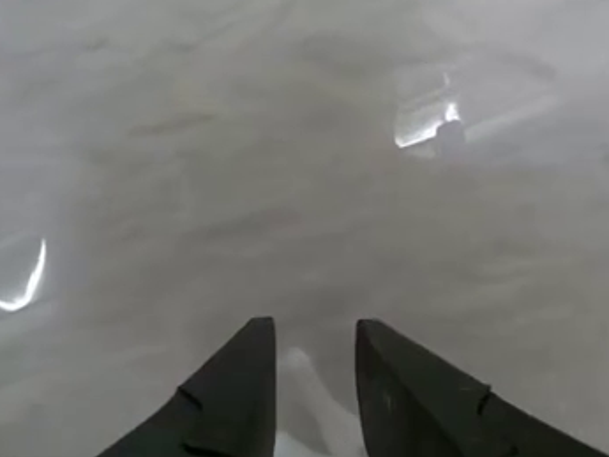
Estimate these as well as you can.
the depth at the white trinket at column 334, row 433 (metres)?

0.120 m

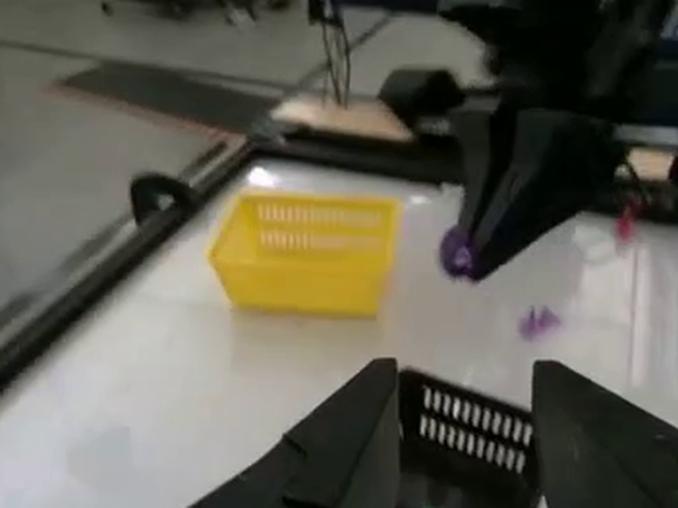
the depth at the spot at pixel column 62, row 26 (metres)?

4.051 m

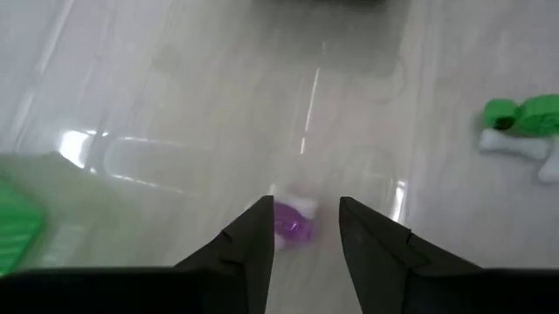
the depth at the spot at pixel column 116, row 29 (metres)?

0.185 m

